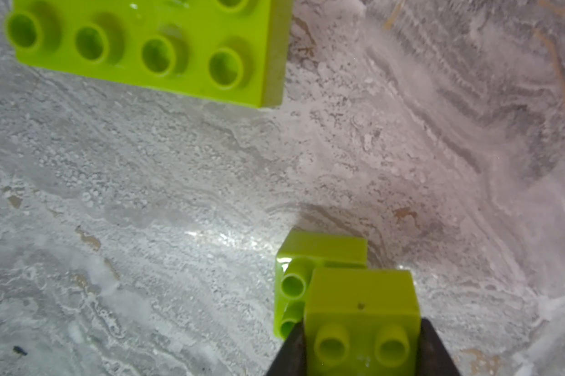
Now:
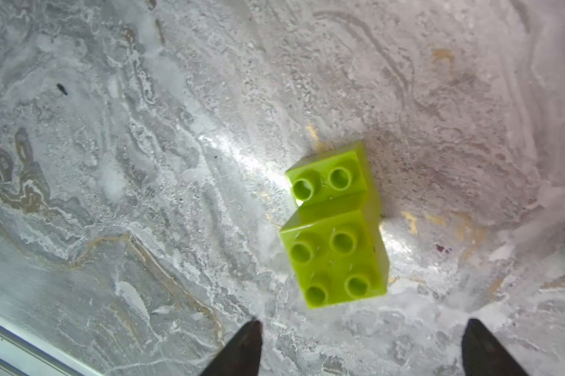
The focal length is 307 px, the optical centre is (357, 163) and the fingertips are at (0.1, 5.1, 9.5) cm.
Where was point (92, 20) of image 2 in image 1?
[36, 276]
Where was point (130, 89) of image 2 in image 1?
[95, 330]
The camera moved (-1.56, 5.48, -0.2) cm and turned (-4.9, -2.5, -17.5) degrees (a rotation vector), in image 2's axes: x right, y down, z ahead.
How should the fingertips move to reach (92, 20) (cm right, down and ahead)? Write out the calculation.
In image 1: (36, 276)
Lens distortion: small, but non-square pixels can throw off triangulation
Estimated depth ~ 14.6 cm
Right of the camera ~ -12.6 cm
Down from the camera ~ -6.4 cm
From the fingertips = (right, down, depth) - fingertips = (-12.6, -6.4, 14.6) - (0.1, 5.1, 9.5) = (-12.7, -11.5, 5.1) cm
Between the fingers? no
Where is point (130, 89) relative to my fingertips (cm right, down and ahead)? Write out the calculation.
In image 1: (95, 330)
Lens distortion: small, but non-square pixels can throw off triangulation
Estimated depth ~ 15.1 cm
Right of the camera ~ -11.2 cm
Down from the camera ~ -3.4 cm
From the fingertips = (right, down, depth) - fingertips = (-11.2, -3.4, 15.1) - (0.1, 5.1, 9.5) = (-11.3, -8.5, 5.6) cm
Between the fingers? no
